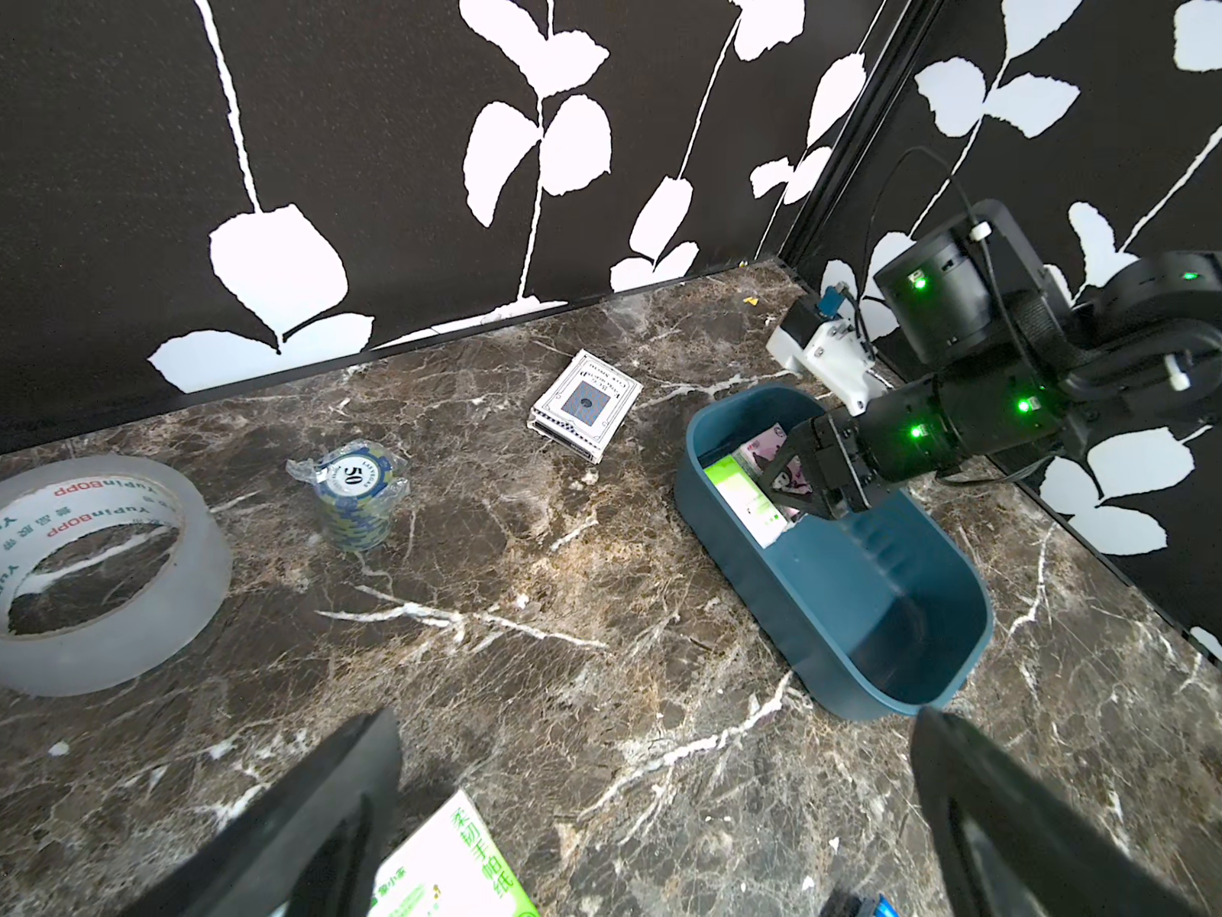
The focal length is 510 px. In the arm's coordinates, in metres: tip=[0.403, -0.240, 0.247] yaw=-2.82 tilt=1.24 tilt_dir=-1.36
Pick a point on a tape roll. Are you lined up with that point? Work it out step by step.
Tape roll: pixel (63, 501)
Spot straight below the gripper: (524, 875)
Offset right in the image ≈ -0.259 m
Offset up in the image ≈ 0.131 m
Image right, in the arm's axes = (cos(yaw), sin(yaw)) = (cos(-2.82), sin(-2.82)) = (-0.949, -0.316)
Image up, in the arm's axes = (-sin(yaw), cos(yaw)) = (0.316, -0.949)
Move = offset right × image right + offset up × image up = -0.259 × (-0.949, -0.316) + 0.131 × (0.316, -0.949) = (0.287, -0.042) m
Goal = tip + move = (0.403, -0.240) + (0.287, -0.042) = (0.690, -0.282) m
Distance to move = √(0.287² + (-0.042)²) = 0.290 m
Lined up (within 0.02 m)? 0.290 ≥ 0.02, so no
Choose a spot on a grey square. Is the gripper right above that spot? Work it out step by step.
Grey square: pixel (588, 399)
Spot straight below the gripper: (524, 875)
Offset right in the image ≈ -0.003 m
Offset up in the image ≈ 0.297 m
Image right, in the arm's axes = (cos(yaw), sin(yaw)) = (cos(-2.82), sin(-2.82)) = (-0.949, -0.316)
Image up, in the arm's axes = (-sin(yaw), cos(yaw)) = (0.316, -0.949)
Move = offset right × image right + offset up × image up = -0.003 × (-0.949, -0.316) + 0.297 × (0.316, -0.949) = (0.097, -0.281) m
Goal = tip + move = (0.403, -0.240) + (0.097, -0.281) = (0.500, -0.521) m
Distance to move = √(0.097² + (-0.281)²) = 0.297 m
Lined up (within 0.02 m)? 0.297 ≥ 0.02, so no
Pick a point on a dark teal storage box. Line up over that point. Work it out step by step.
Dark teal storage box: pixel (863, 594)
Spot straight below the gripper: (524, 875)
Offset right in the image ≈ 0.250 m
Offset up in the image ≈ 0.182 m
Image right, in the arm's axes = (cos(yaw), sin(yaw)) = (cos(-2.82), sin(-2.82)) = (-0.949, -0.316)
Image up, in the arm's axes = (-sin(yaw), cos(yaw)) = (0.316, -0.949)
Move = offset right × image right + offset up × image up = 0.250 × (-0.949, -0.316) + 0.182 × (0.316, -0.949) = (-0.180, -0.252) m
Goal = tip + move = (0.403, -0.240) + (-0.180, -0.252) = (0.223, -0.492) m
Distance to move = √((-0.180)² + (-0.252)²) = 0.310 m
Already lined up (within 0.02 m)? 0.310 ≥ 0.02, so no
